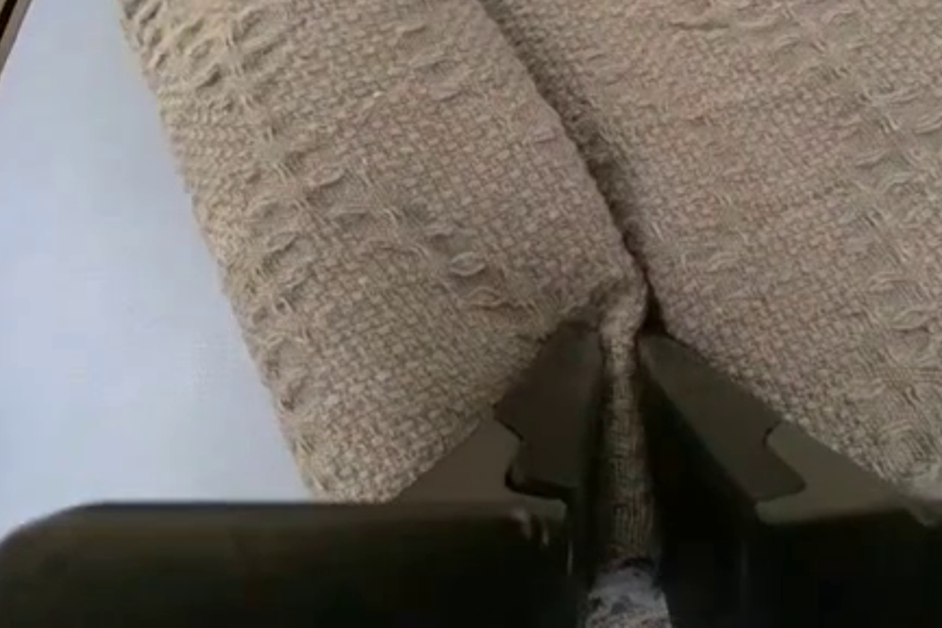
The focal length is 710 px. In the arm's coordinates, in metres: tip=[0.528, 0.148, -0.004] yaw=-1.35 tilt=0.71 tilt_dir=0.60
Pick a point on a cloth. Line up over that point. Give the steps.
Cloth: pixel (792, 88)
Spot straight below the gripper: (608, 359)
Offset right in the picture ≈ 0.032 m
Offset up in the picture ≈ 0.047 m
Picture right, in the arm's axes = (cos(yaw), sin(yaw)) = (cos(-1.35), sin(-1.35)) = (0.219, -0.976)
Picture up, in the arm's axes = (-sin(yaw), cos(yaw)) = (0.976, 0.219)
Move = offset right × picture right + offset up × picture up = 0.032 × (0.219, -0.976) + 0.047 × (0.976, 0.219) = (0.053, -0.021) m
New position = tip + move = (0.528, 0.148) + (0.053, -0.021) = (0.581, 0.127) m
Length of the move = √(0.053² + (-0.021)²) = 0.057 m
Lined up before moving (within 0.02 m)? 0.057 ≥ 0.02, so no
